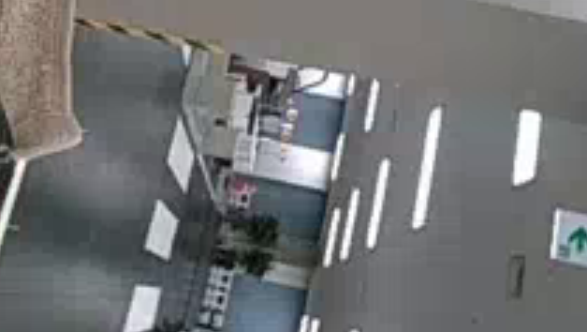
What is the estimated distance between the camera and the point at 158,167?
6.066 metres

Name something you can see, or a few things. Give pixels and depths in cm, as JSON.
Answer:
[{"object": "green arrow", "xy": [579, 237], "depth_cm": 284.0}, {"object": "bright lights", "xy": [529, 147], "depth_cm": 403.8}]

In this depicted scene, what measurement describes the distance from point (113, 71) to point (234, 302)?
11.218m

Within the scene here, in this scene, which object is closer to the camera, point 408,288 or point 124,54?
point 124,54

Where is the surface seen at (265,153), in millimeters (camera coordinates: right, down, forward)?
(-695, -296, 14229)

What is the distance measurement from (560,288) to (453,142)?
105.11 inches

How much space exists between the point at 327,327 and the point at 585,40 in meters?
9.181

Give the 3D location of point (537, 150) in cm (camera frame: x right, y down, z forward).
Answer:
(147.3, -9.7, 392.9)

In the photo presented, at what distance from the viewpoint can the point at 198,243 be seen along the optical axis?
1092.4 centimetres

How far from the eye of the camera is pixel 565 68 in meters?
2.349

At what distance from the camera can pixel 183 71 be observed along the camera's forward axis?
6.324m

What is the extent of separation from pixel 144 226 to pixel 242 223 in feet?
28.170

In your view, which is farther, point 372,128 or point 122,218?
point 372,128

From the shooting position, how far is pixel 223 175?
12126 mm

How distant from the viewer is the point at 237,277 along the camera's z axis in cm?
1451.3

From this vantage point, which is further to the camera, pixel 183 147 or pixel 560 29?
pixel 183 147

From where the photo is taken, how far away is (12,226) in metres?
2.786

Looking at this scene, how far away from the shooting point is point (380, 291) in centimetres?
740.9
